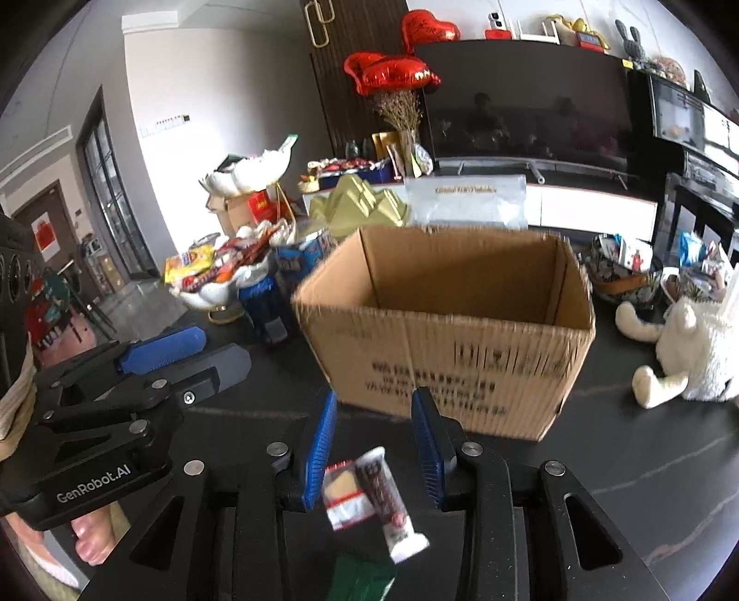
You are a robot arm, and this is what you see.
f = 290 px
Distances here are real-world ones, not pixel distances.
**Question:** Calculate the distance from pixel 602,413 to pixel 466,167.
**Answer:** About 148.1 cm, straight-line.

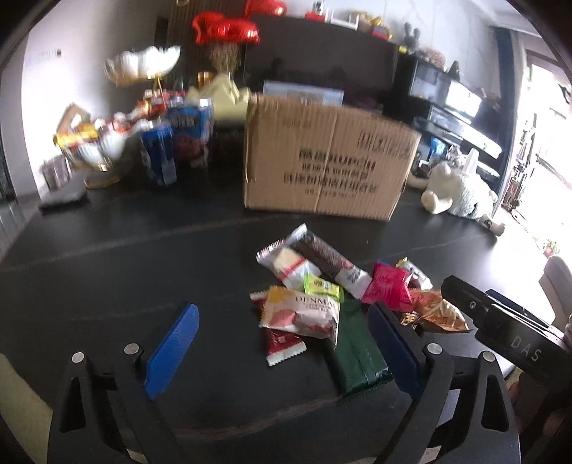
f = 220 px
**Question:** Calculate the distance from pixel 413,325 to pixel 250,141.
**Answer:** About 27.0 cm, straight-line.

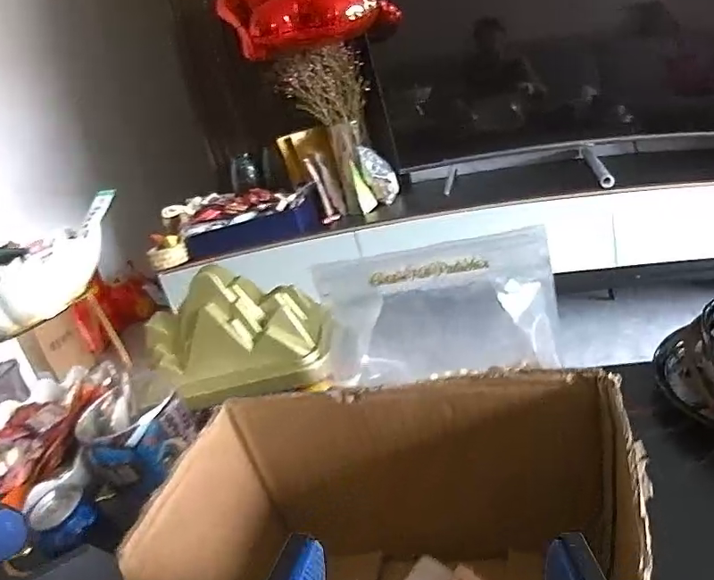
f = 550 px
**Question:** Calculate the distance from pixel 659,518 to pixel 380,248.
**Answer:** About 113.8 cm, straight-line.

